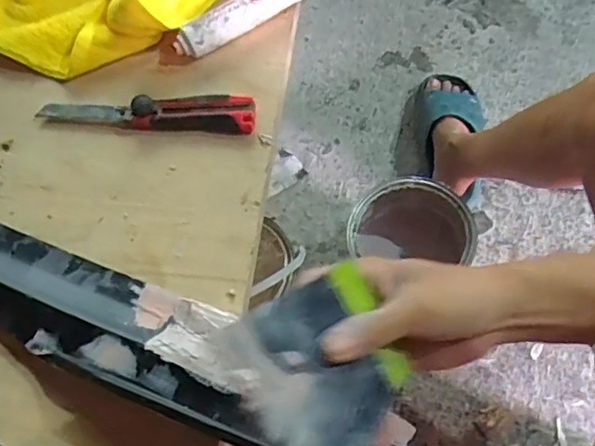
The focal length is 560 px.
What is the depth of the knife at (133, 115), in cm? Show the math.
Edge pixels: (43, 106), (256, 116)
Physical size parallel to the image plane: about 21.4 cm
Size in the image = sqrt((256 - 43)^2 + (116 - 106)^2) = 213 px
Depth = focal length * physical size / size in the image = 560 * 21.4 / 213 = 56.3 cm
